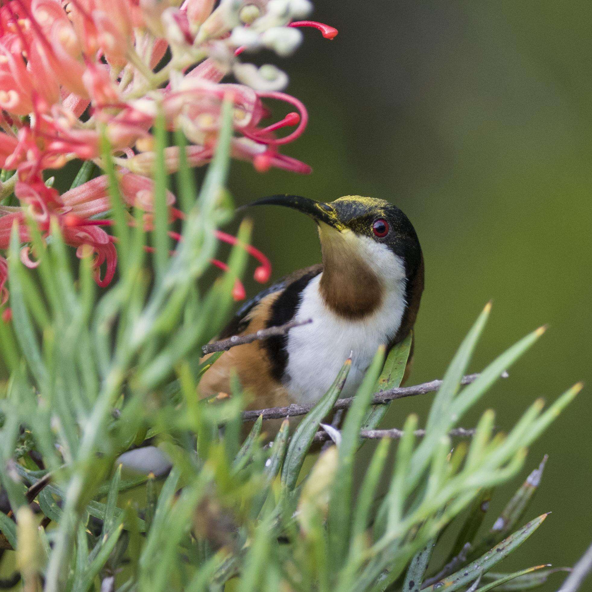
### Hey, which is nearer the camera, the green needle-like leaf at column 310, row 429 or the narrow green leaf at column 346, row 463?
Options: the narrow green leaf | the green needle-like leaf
the narrow green leaf

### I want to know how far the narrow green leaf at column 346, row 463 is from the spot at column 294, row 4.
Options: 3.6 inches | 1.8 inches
3.6 inches

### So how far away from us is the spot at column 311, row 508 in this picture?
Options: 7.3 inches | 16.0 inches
7.3 inches

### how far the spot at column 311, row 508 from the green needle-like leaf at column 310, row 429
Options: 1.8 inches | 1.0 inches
1.8 inches

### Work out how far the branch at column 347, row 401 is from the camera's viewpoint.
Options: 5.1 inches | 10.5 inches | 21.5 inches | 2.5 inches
10.5 inches

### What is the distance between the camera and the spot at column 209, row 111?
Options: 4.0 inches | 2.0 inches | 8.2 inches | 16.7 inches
8.2 inches

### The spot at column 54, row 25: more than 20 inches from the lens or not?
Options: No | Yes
No

